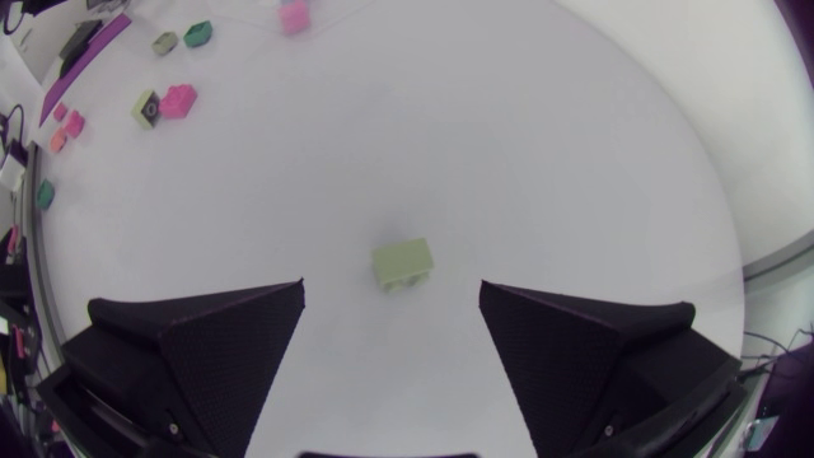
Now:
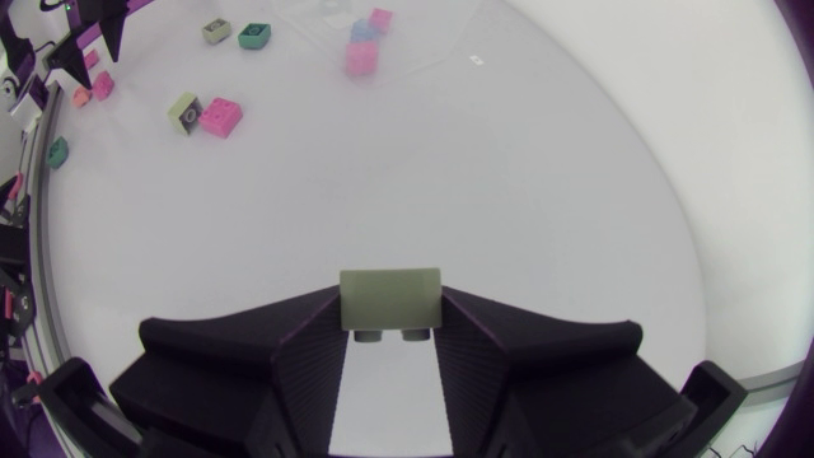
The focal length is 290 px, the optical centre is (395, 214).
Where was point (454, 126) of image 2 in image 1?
[395, 46]
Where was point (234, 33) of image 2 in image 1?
[180, 39]
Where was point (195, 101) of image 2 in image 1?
[152, 95]
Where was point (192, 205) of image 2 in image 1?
[163, 180]
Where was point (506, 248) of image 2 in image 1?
[476, 134]
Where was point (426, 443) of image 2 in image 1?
[446, 367]
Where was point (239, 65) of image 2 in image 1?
[189, 60]
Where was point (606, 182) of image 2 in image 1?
[570, 68]
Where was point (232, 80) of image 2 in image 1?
[184, 73]
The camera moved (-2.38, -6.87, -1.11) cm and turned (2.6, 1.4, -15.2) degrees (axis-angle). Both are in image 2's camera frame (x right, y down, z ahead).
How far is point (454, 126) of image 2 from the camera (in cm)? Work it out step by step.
In image 1: (395, 46)
Lens distortion: too large to triangulate
Depth ~ 29.0 cm
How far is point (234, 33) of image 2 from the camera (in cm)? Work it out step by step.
In image 1: (180, 39)
Lens distortion: too large to triangulate
Depth ~ 29.4 cm
